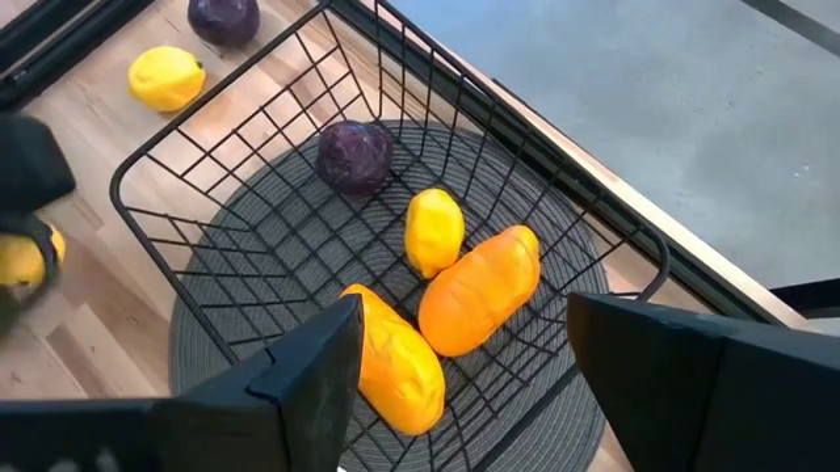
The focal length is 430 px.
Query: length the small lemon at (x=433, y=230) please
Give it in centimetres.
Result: 6.9 cm.
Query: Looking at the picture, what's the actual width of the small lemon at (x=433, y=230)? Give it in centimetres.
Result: Around 4.7 cm across.
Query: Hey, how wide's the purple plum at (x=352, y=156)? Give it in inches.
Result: Probably around 2.4 in.
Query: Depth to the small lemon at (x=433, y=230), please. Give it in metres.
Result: Somewhere near 0.323 m.
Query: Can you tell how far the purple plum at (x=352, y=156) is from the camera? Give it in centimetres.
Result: Approximately 34.2 cm.
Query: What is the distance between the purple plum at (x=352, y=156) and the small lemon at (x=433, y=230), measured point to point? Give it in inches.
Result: It's about 3.6 in.
